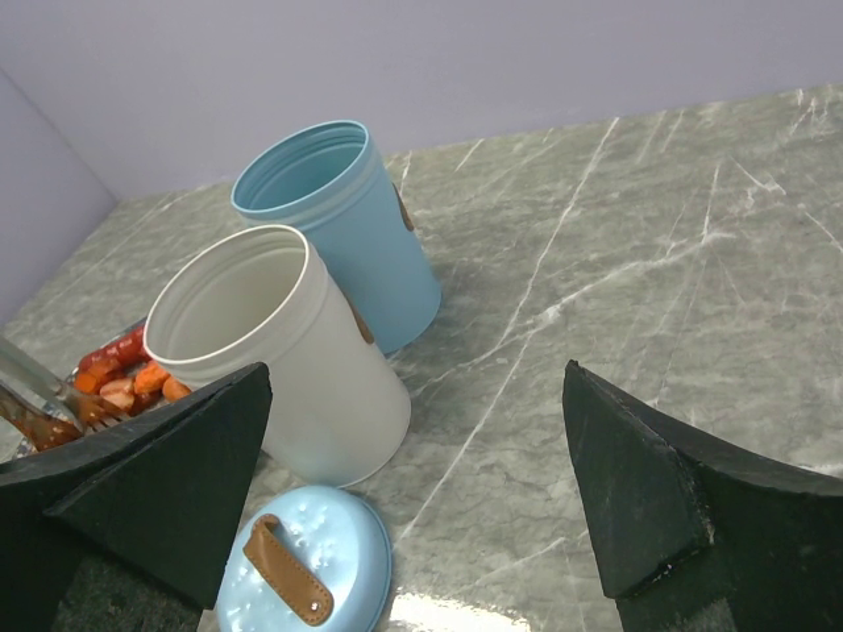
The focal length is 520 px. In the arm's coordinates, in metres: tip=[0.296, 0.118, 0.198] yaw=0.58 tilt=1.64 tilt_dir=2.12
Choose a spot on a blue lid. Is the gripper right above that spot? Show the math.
Blue lid: at (332, 532)
Going straight down, the gripper lands at: (544, 579)
Error right in the picture ≈ -0.117 m
Error up in the picture ≈ 0.029 m
Picture right, in the arm's axes = (cos(yaw), sin(yaw)) = (cos(0.58), sin(0.58)) = (0.836, 0.548)
Picture up, in the arm's axes = (-sin(yaw), cos(yaw)) = (-0.548, 0.836)
Move = error right * picture right + error up * picture up = -0.117 * (0.836, 0.548) + 0.029 * (-0.548, 0.836) = (-0.114, -0.040) m
Target = tip + move = (0.296, 0.118) + (-0.114, -0.040) = (0.182, 0.078) m
Distance to move = sqrt((-0.114)^2 + (-0.040)^2) = 0.121 m
Lined up (within 0.02 m)? 0.121 >= 0.02, so no
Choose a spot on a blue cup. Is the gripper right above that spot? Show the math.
Blue cup: at (356, 236)
Going straight down, the gripper lands at: (544, 579)
Error right in the picture ≈ -0.078 m
Error up in the picture ≈ 0.192 m
Picture right, in the arm's axes = (cos(yaw), sin(yaw)) = (cos(0.58), sin(0.58)) = (0.836, 0.548)
Picture up, in the arm's axes = (-sin(yaw), cos(yaw)) = (-0.548, 0.836)
Move = error right * picture right + error up * picture up = -0.078 * (0.836, 0.548) + 0.192 * (-0.548, 0.836) = (-0.170, 0.118) m
Target = tip + move = (0.296, 0.118) + (-0.170, 0.118) = (0.126, 0.236) m
Distance to move = sqrt((-0.170)^2 + 0.118^2) = 0.207 m
Lined up (within 0.02 m)? 0.207 >= 0.02, so no
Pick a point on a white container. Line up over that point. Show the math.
White container: at (256, 299)
Going straight down, the gripper lands at: (544, 579)
Error right in the picture ≈ -0.149 m
Error up in the picture ≈ 0.157 m
Picture right, in the arm's axes = (cos(yaw), sin(yaw)) = (cos(0.58), sin(0.58)) = (0.836, 0.548)
Picture up, in the arm's axes = (-sin(yaw), cos(yaw)) = (-0.548, 0.836)
Move = error right * picture right + error up * picture up = -0.149 * (0.836, 0.548) + 0.157 * (-0.548, 0.836) = (-0.211, 0.050) m
Target = tip + move = (0.296, 0.118) + (-0.211, 0.050) = (0.085, 0.168) m
Distance to move = sqrt((-0.211)^2 + 0.050^2) = 0.217 m
Lined up to begin with (within 0.02 m)? 0.217 >= 0.02, so no
